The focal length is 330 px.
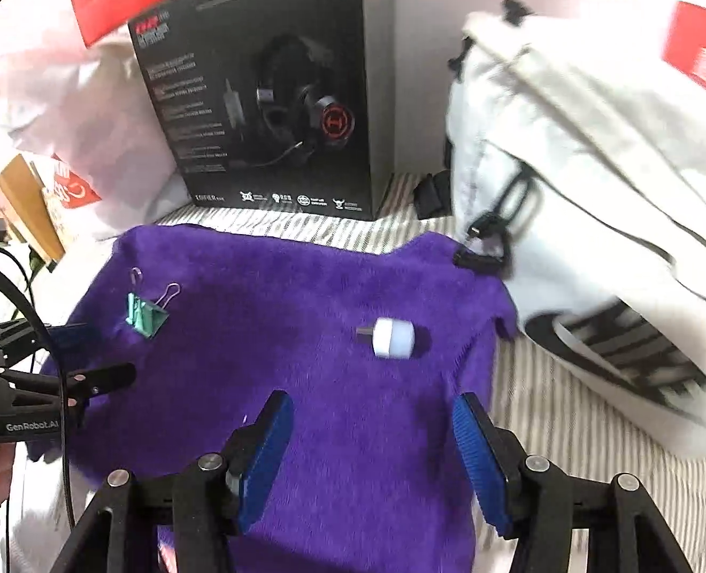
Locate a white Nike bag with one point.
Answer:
(635,207)

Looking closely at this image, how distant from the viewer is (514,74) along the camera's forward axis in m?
0.11

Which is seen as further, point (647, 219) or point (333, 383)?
point (333, 383)

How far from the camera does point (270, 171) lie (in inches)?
10.89

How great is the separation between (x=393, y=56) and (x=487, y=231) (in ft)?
0.65

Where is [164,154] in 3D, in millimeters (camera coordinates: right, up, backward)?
(-200, 143, -288)

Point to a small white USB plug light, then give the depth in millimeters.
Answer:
(394, 338), 190 millimeters

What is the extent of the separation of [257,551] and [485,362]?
0.17 metres

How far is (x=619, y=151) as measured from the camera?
109 mm

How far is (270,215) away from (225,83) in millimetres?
139

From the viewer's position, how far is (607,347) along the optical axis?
135 millimetres

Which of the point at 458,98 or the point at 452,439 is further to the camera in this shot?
the point at 458,98

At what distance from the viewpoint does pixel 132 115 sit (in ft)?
0.77

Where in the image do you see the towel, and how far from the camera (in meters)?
(314,405), 0.189 meters

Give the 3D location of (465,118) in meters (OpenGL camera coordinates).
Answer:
(0.058, 0.092, -0.153)

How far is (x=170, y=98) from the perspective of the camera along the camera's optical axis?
0.23 metres

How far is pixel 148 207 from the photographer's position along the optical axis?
0.32m

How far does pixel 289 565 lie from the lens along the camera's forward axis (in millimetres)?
128

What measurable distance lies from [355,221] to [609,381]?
0.24 m

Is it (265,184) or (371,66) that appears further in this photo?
(265,184)
